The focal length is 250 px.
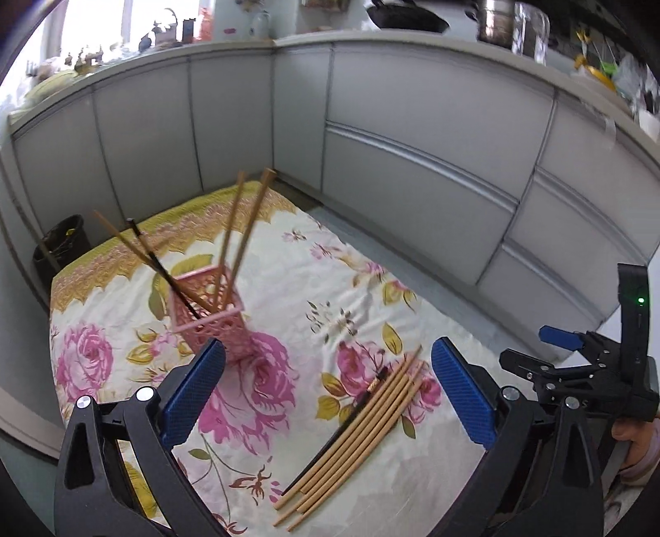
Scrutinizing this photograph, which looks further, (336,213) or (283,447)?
(336,213)

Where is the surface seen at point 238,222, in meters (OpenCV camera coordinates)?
(-0.190, -0.099, 0.499)

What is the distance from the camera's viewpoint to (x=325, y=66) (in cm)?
71.1

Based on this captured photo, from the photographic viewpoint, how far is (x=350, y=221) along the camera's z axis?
109.4cm

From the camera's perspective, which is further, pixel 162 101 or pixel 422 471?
pixel 162 101

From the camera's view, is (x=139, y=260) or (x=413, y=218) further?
(x=413, y=218)

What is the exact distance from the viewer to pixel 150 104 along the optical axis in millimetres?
629

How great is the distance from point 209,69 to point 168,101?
21.4cm

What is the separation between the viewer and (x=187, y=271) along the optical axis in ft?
1.284

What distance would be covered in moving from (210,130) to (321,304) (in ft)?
3.222

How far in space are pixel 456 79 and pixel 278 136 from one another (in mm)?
892

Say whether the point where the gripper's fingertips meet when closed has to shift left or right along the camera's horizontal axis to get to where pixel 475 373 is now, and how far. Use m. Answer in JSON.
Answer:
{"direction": "right", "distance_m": 0.054}

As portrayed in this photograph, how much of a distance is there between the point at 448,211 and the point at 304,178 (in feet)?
2.285

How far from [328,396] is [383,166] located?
2.400 ft

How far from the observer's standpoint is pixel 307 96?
851mm

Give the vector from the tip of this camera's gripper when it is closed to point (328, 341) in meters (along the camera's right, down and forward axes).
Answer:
(-0.002, 0.059, 0.195)

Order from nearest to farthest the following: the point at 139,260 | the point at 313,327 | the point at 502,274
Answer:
the point at 313,327 < the point at 139,260 < the point at 502,274

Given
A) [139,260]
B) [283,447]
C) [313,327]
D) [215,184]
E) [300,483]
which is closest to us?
[300,483]

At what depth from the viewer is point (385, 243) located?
1000mm

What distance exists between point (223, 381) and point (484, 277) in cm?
73.9

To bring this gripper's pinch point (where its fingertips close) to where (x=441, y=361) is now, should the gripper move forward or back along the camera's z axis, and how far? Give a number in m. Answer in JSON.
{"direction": "back", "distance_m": 0.032}

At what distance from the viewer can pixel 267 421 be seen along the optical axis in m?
0.241

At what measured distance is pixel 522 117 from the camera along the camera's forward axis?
385 millimetres

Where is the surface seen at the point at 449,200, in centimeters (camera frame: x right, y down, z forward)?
(34.5, -20.3, 66.3)

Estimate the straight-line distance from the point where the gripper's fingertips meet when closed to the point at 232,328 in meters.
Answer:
0.160

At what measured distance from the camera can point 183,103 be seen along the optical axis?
0.728m

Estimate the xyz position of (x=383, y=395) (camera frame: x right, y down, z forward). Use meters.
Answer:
(0.063, 0.147, 0.270)
